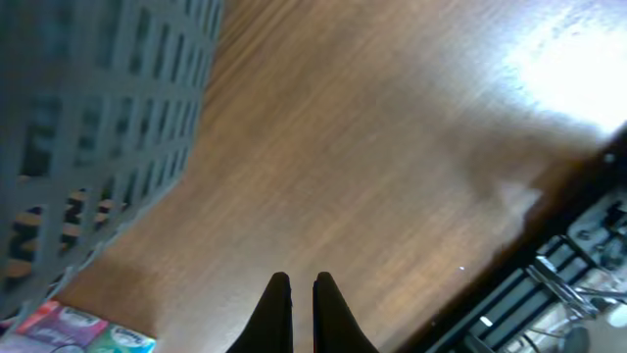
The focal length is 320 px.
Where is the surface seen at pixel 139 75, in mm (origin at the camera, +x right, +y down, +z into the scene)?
(-77, -45, 140)

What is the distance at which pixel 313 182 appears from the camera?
31.0 cm

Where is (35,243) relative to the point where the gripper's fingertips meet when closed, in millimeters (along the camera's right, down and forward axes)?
(-92, -12, 10)

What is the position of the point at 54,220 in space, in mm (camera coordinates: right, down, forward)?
(-91, 15, 111)

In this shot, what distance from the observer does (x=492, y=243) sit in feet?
1.057

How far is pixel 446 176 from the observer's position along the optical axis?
30.9 cm

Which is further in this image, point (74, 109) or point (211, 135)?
point (211, 135)

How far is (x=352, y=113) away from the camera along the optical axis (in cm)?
29.8

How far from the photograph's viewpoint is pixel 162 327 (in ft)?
1.119

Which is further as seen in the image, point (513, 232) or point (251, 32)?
point (513, 232)

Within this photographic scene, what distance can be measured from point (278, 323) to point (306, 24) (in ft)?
0.897

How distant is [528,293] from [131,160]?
0.363 metres

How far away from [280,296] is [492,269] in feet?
1.064

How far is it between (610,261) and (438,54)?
10.01 inches

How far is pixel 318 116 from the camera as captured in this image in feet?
0.979

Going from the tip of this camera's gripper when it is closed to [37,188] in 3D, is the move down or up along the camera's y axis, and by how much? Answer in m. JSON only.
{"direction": "up", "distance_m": 0.030}

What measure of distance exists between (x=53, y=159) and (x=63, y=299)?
0.327 metres

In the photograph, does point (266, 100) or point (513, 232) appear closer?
point (266, 100)

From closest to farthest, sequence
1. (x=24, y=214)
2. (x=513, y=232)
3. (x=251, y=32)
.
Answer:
(x=24, y=214)
(x=251, y=32)
(x=513, y=232)

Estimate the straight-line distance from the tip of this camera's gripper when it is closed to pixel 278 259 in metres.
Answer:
0.239

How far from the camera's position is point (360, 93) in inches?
11.58

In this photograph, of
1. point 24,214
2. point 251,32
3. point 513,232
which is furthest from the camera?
point 513,232

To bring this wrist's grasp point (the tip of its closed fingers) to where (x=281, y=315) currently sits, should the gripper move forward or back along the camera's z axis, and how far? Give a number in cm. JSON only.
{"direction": "back", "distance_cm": 2.5}

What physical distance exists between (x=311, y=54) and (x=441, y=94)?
12.6cm

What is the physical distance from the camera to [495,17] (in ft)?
0.921

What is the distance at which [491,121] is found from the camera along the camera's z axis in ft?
0.980

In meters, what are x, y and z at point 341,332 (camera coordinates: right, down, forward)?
(0.005, 0.030, 0.060)
